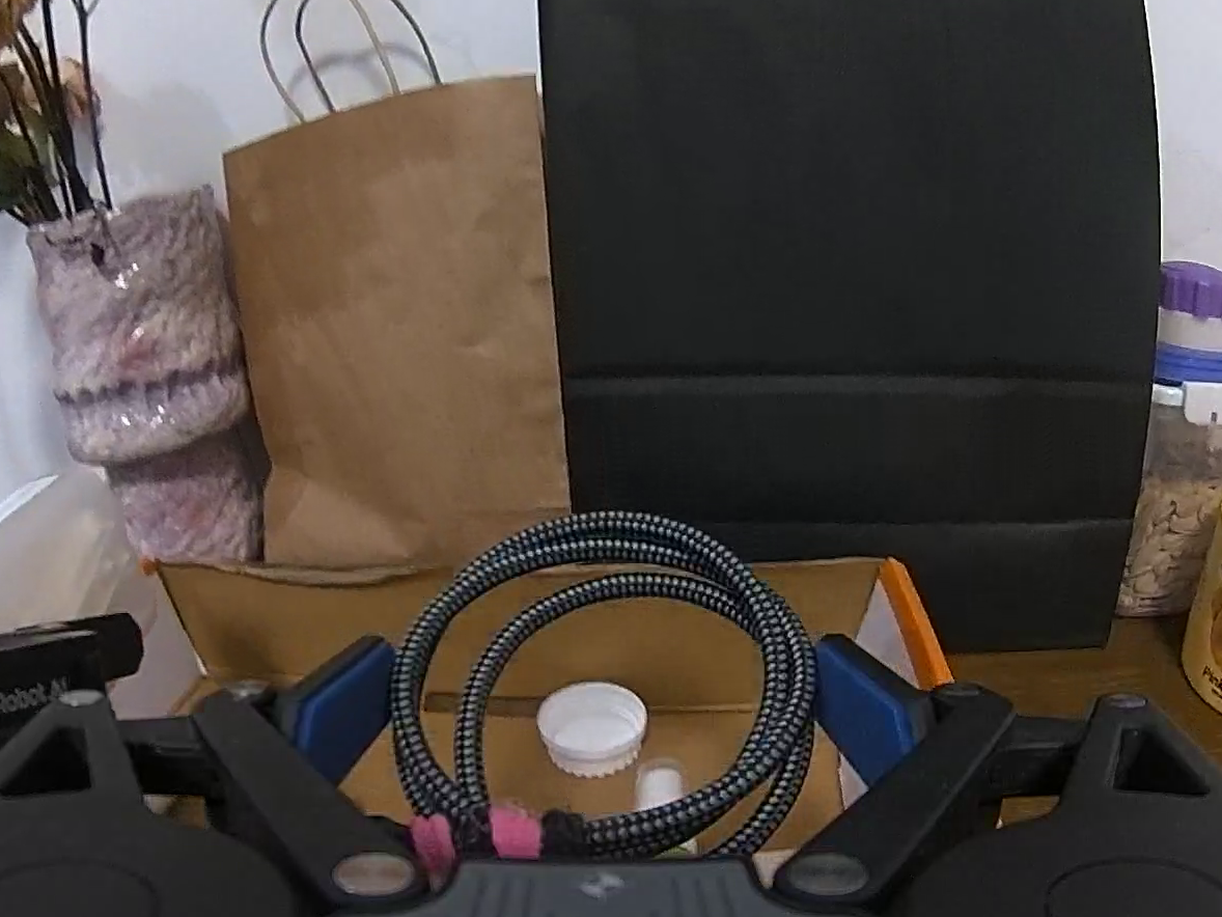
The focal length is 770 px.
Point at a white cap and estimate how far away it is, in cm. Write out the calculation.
Location: (593, 725)
Edge pixels: (539, 729), (645, 729)
Size in the image = 645 − 539 = 106 px
Actual size ≈ 4.0 cm
Depth = focal length × actual size / size in the image = 770 × 4.0 / 106 = 29.1 cm
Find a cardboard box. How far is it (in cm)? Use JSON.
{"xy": [271, 622], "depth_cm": 32.3}
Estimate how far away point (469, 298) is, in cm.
36.5
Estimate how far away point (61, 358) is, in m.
0.36
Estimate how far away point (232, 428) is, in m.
0.44
